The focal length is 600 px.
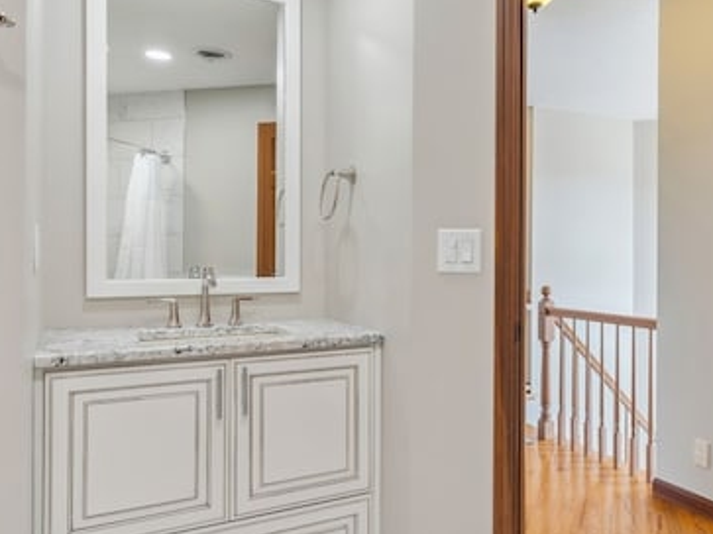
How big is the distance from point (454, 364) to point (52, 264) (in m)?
1.40

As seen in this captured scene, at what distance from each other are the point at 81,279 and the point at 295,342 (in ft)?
2.73

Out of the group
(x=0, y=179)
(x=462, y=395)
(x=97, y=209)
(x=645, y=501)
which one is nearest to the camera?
(x=0, y=179)

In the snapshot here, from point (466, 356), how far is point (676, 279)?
150 centimetres

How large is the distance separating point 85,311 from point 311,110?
3.58ft

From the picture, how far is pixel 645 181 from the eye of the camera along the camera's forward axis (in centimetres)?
608

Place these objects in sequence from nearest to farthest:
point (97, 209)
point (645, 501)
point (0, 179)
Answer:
point (0, 179) < point (97, 209) < point (645, 501)

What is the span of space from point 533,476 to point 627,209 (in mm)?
3899

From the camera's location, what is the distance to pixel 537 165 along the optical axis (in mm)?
5652

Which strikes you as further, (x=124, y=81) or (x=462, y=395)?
(x=124, y=81)

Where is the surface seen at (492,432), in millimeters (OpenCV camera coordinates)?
(387, 466, 1681)

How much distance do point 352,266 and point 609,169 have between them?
4.72 meters

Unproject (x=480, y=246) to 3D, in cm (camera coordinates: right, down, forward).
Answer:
(36, -6, 168)

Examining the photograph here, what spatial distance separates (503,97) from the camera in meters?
1.63

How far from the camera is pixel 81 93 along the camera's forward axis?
7.32 ft

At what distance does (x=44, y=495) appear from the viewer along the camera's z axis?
1722mm

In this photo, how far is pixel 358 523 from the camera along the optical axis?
2.01 meters

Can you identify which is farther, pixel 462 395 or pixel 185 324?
pixel 185 324

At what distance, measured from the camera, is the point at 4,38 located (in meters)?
1.43

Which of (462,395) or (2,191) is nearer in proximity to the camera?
(2,191)

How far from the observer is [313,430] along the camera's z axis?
6.42 feet

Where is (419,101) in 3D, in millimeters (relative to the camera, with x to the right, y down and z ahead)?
(190, -487, 1745)

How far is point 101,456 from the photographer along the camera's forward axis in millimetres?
1769
